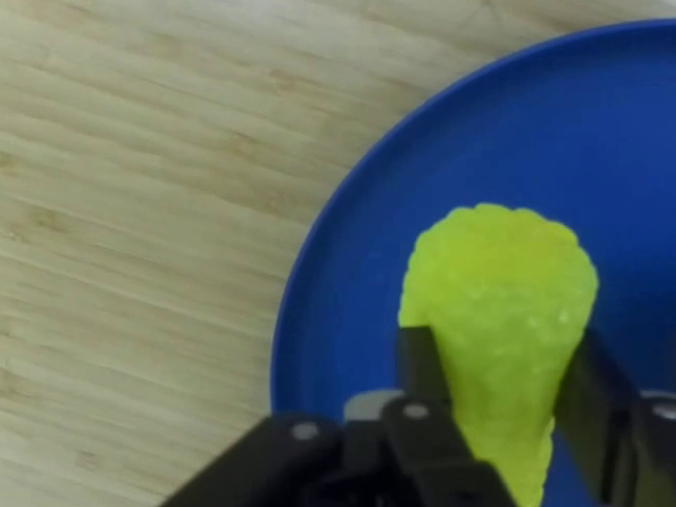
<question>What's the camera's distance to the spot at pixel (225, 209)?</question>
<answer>269 mm</answer>
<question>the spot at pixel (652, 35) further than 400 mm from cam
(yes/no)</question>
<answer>No</answer>
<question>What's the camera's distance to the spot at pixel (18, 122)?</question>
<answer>272 mm</answer>
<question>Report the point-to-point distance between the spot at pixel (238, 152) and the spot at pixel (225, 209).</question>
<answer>21 mm</answer>
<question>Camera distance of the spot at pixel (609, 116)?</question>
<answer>236 mm</answer>
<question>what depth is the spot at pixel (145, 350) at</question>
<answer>291 mm</answer>
